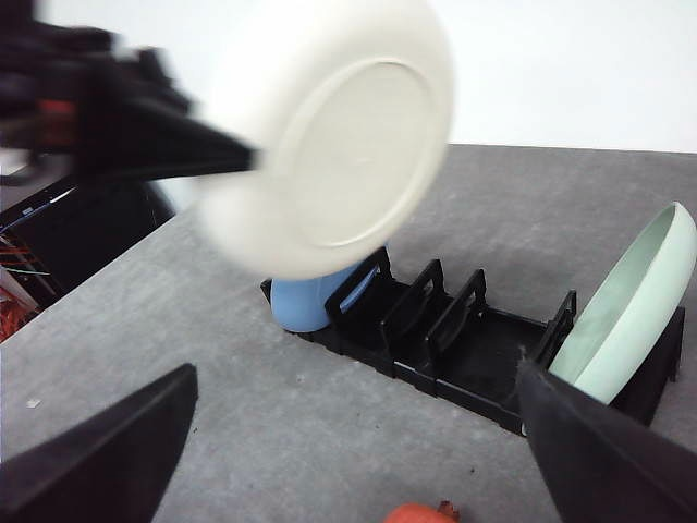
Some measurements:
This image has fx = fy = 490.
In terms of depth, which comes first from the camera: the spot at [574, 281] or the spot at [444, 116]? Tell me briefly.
The spot at [444, 116] is closer to the camera.
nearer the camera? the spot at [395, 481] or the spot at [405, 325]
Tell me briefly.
Looks like the spot at [395, 481].
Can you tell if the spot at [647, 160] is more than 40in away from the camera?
No
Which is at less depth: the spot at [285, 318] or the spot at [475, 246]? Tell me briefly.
The spot at [285, 318], by the look of it.
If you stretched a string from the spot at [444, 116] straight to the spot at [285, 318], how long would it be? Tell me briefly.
approx 10.5in
